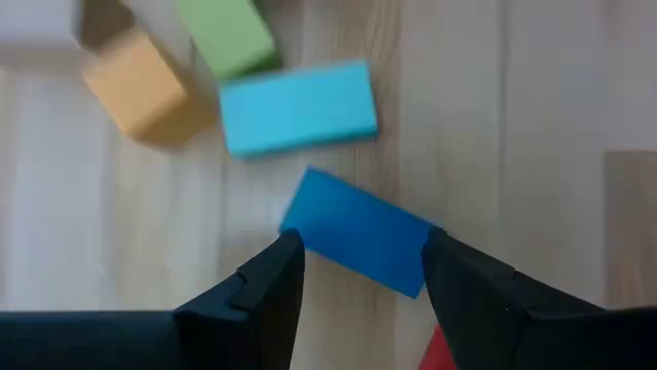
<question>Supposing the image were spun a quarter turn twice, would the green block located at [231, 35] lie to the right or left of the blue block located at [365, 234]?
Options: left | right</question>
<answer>right</answer>
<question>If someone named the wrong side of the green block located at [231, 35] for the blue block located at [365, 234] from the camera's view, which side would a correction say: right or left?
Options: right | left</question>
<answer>right</answer>
